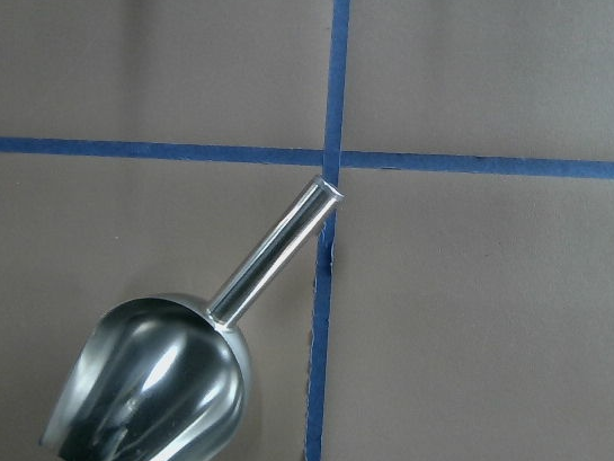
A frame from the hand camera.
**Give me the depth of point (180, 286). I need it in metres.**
Roughly 0.330 metres.

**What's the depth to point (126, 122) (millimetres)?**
It's roughly 336 millimetres from the lens.

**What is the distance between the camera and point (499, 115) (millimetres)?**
It's roughly 309 millimetres from the lens.

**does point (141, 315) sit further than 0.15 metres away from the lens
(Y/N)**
Y

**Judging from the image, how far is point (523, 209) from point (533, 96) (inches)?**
~2.7 inches

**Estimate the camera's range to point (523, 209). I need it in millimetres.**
306 millimetres or so.

